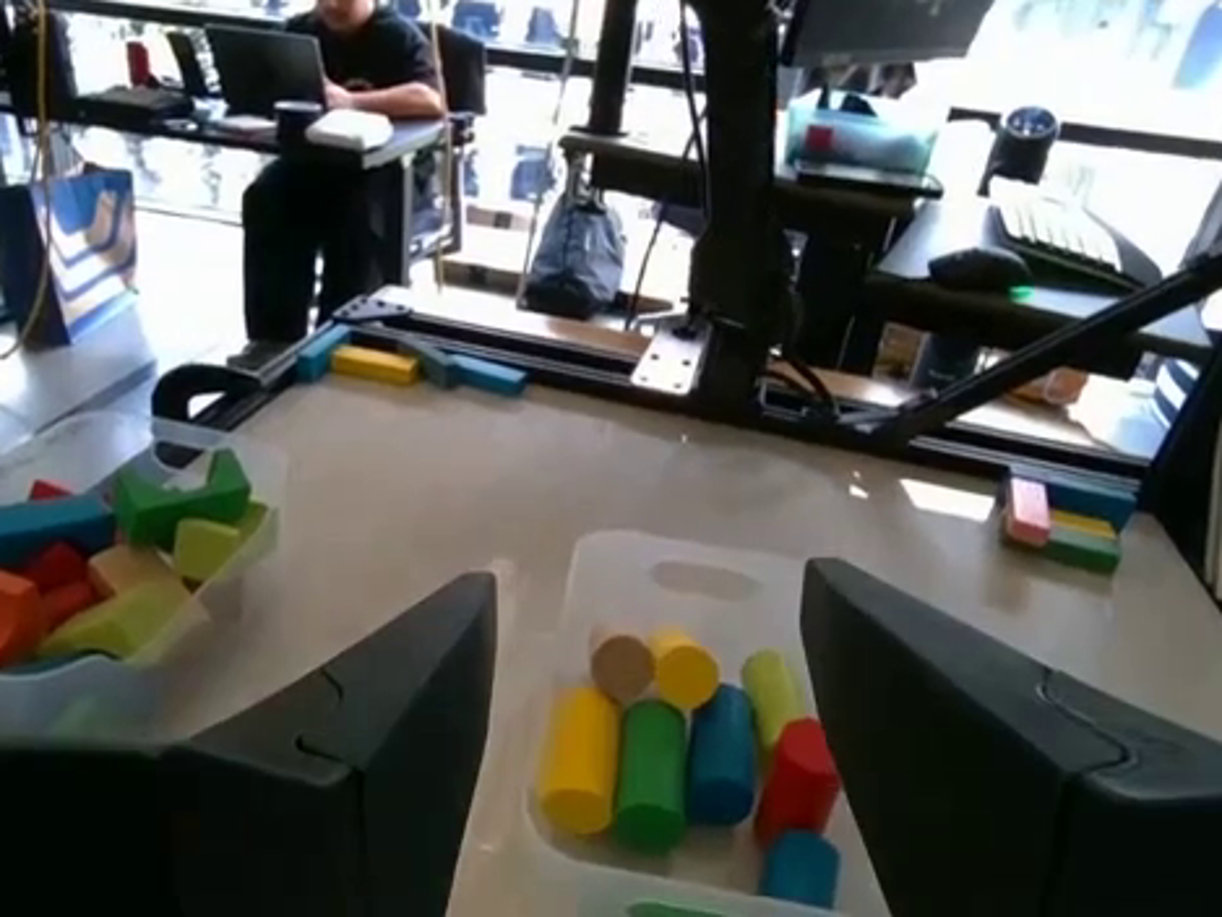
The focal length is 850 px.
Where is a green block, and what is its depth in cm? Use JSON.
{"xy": [149, 504], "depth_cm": 41.5}
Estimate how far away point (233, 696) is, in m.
0.420
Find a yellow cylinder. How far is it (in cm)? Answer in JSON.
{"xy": [582, 735], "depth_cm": 37.8}
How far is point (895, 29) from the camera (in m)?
1.085
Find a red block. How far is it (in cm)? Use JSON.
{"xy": [803, 785], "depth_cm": 33.9}
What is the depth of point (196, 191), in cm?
350.4
